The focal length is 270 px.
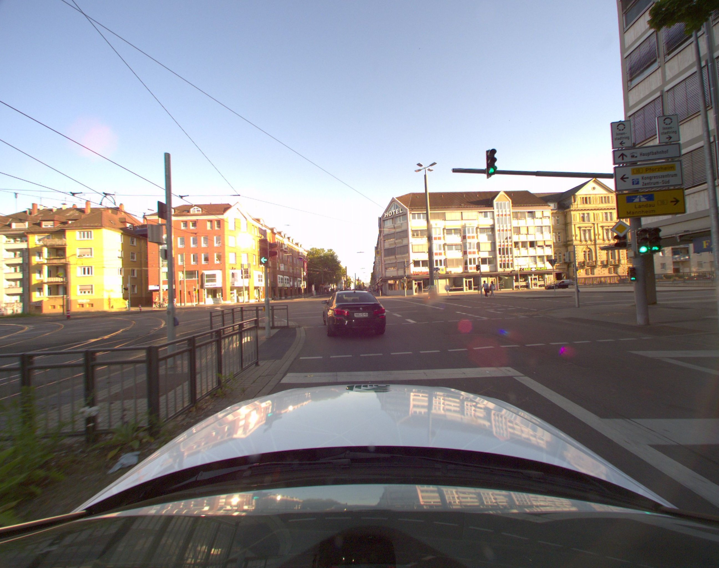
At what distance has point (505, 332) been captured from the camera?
27.4ft

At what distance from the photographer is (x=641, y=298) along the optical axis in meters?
13.8

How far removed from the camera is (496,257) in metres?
52.9

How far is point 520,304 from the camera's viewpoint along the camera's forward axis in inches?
719

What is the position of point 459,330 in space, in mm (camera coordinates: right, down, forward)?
(3216, 1605, 9098)

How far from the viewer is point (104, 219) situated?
167 ft

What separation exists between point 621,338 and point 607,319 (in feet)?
12.5

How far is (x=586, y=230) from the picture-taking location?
180 ft

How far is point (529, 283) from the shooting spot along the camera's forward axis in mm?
53556

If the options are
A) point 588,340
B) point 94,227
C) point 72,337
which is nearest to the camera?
point 588,340

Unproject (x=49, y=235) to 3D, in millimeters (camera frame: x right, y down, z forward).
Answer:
(-59168, -8756, 50515)

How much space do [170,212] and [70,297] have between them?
211 ft

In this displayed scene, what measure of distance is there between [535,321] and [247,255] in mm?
53931

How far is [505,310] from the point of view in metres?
15.2

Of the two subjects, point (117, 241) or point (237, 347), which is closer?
point (237, 347)

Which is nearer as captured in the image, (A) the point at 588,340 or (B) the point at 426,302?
(A) the point at 588,340

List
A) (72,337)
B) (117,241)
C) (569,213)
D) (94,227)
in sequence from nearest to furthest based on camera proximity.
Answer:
1. (72,337)
2. (94,227)
3. (117,241)
4. (569,213)

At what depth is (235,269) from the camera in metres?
52.8

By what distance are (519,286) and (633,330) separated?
4851 cm

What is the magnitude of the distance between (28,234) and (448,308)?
76.5 metres

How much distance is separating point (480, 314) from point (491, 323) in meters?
3.47

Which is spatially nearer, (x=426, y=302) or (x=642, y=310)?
(x=642, y=310)

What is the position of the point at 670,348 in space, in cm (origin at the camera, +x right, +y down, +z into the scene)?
(682, 145, 599)
